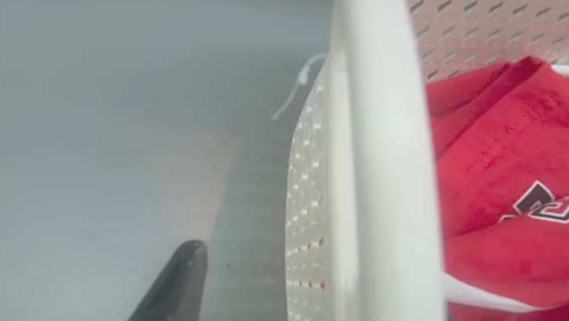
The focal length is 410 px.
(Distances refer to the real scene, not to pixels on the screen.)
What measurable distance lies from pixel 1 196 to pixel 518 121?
23.4 centimetres

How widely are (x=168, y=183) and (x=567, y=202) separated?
0.590ft

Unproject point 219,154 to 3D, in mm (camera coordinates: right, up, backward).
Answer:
(-33, 3, -212)

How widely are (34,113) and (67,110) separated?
1.5 centimetres

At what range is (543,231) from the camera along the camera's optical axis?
0.163m

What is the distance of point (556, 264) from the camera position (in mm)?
156

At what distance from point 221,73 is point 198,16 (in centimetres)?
3.4

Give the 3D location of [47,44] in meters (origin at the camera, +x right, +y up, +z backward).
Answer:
(-0.115, 0.056, -0.209)

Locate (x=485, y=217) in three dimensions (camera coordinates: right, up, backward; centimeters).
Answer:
(9.0, -2.5, -17.7)

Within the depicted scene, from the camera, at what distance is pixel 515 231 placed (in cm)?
16.5

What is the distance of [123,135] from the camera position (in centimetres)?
20.5

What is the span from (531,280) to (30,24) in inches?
10.11

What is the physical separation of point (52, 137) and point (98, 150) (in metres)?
0.021

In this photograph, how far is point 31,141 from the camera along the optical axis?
0.194 metres

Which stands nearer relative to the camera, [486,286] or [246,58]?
[486,286]

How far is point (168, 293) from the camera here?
82mm

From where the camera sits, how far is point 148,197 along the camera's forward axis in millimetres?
197

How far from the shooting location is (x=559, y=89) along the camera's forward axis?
0.174 meters

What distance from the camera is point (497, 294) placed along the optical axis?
0.155m
